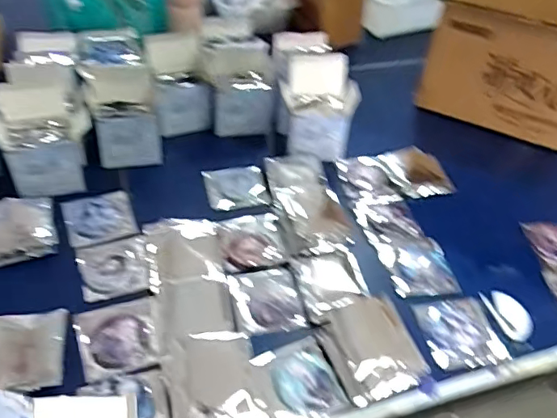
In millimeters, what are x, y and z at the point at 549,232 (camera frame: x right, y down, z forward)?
(426, 37, 865)

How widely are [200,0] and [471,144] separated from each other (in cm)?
61.0

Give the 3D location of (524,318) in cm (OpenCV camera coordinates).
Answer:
(33.8, 15.1, 75.8)

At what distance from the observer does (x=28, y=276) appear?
0.761m

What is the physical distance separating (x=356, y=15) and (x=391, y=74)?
20.2 centimetres

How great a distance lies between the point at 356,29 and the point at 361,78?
0.197 m

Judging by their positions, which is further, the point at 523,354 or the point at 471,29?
the point at 471,29

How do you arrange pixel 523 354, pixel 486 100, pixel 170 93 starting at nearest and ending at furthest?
pixel 523 354
pixel 170 93
pixel 486 100

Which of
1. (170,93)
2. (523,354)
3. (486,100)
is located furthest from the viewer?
(486,100)

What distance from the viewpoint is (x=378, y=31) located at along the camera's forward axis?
4.452 feet

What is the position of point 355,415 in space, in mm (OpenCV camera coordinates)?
(90, 242, 643)

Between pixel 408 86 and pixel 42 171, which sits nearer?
pixel 42 171

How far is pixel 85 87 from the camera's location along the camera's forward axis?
2.931ft

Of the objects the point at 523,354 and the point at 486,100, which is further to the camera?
the point at 486,100

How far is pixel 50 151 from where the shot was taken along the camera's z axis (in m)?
0.823

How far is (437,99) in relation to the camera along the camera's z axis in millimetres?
1102

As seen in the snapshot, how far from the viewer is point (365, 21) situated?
4.351ft

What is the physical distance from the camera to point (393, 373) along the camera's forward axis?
66.4 cm

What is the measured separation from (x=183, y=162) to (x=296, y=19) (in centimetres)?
52.2

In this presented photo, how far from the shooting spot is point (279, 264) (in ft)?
2.596

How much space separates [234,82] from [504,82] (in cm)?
50.9

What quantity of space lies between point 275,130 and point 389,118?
297 mm

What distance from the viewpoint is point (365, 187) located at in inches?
36.70
